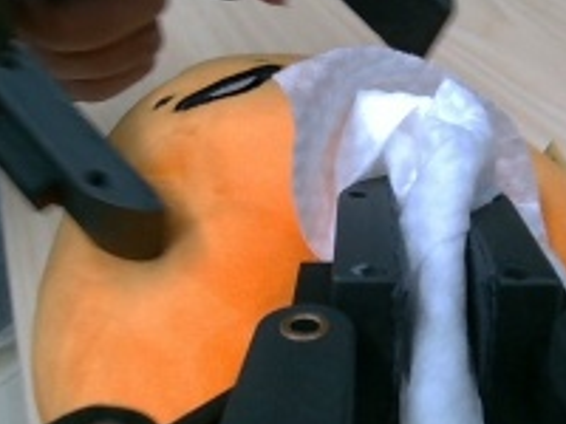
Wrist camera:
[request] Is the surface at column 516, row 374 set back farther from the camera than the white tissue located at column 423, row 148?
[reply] no
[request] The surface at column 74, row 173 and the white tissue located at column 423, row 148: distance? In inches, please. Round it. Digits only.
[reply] 2
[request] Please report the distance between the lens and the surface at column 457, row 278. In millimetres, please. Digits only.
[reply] 84
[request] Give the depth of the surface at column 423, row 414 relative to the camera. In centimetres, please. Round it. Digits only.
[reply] 8
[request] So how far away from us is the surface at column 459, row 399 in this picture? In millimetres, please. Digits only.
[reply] 76
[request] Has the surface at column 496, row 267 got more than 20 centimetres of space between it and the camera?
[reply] no
